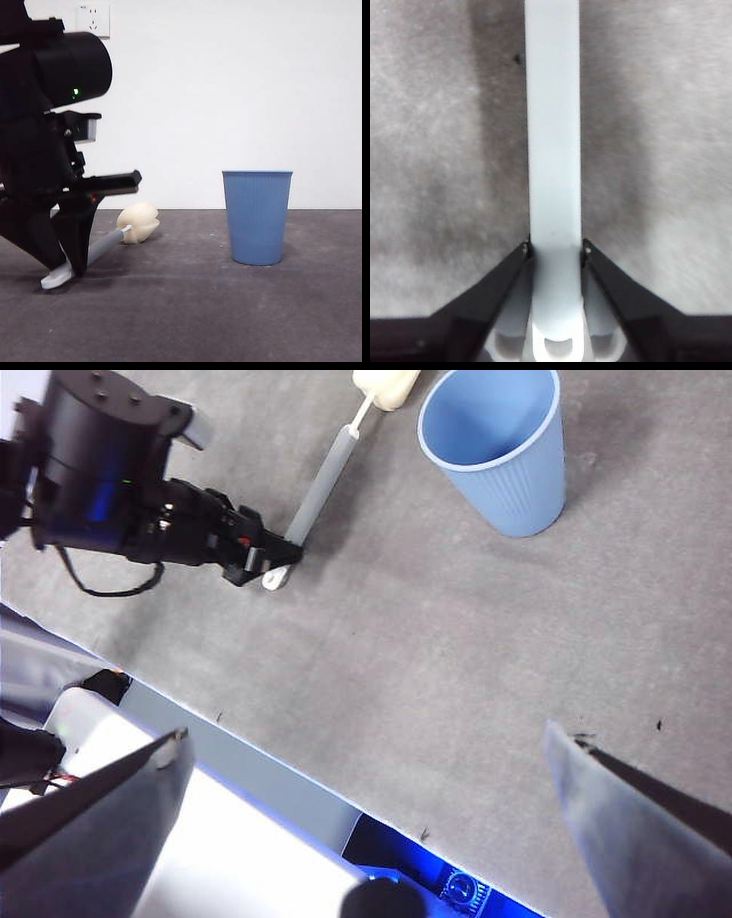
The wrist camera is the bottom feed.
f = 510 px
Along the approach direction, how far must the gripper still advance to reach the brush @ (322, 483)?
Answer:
0.389 m
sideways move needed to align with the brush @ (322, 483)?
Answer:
0.049 m left
